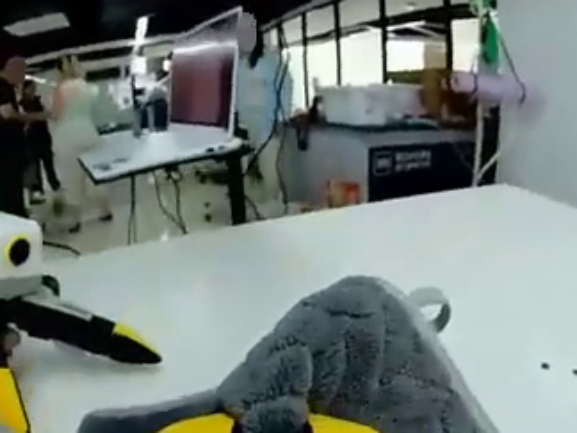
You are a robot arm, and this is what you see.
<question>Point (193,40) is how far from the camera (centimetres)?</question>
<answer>73.8 cm</answer>
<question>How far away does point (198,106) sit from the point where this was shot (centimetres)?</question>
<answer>73.4 cm</answer>
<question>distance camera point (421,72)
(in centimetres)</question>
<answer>252.8 cm</answer>
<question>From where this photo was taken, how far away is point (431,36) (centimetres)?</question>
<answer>347.5 cm</answer>
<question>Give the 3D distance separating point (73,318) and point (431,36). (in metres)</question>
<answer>4.149 m</answer>
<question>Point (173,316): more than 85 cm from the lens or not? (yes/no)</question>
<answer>No</answer>
